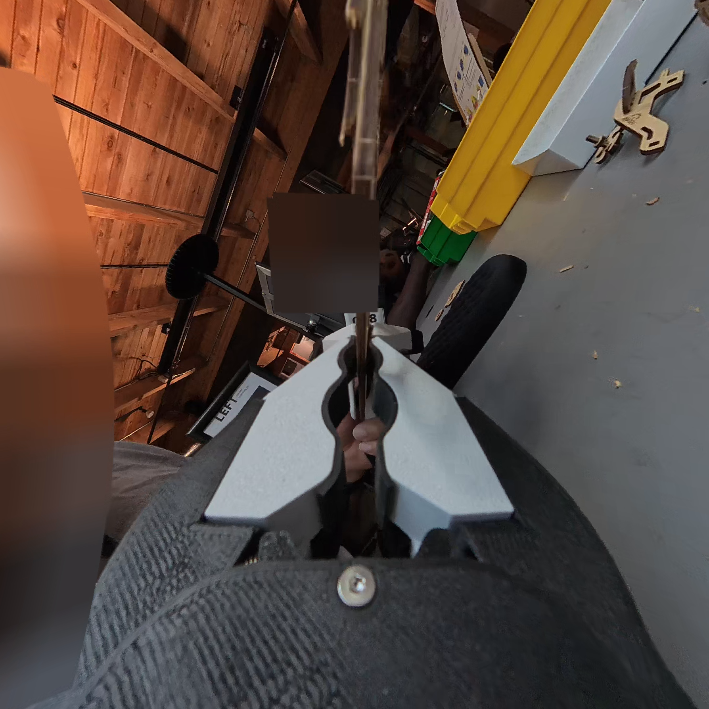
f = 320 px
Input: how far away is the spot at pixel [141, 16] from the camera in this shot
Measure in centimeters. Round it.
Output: 250 centimeters
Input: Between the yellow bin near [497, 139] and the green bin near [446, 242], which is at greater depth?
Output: the green bin
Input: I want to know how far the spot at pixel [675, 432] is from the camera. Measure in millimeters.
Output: 84 millimeters
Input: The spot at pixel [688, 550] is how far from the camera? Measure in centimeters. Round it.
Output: 7 centimeters
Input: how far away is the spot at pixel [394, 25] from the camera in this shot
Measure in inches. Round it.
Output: 167 inches
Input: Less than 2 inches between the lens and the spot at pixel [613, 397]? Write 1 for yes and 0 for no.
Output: 0
